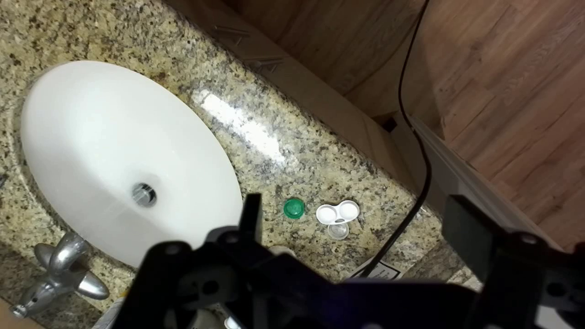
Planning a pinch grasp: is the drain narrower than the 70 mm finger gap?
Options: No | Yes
Yes
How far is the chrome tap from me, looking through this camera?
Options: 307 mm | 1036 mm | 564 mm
564 mm
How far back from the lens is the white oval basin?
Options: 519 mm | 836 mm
519 mm
